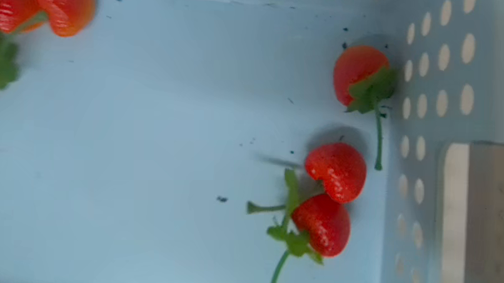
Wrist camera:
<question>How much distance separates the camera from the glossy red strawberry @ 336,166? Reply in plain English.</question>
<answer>The glossy red strawberry @ 336,166 sits 18.6 cm from the camera.</answer>
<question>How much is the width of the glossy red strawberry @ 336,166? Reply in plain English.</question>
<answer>The glossy red strawberry @ 336,166 is roughly 2.6 cm across.</answer>
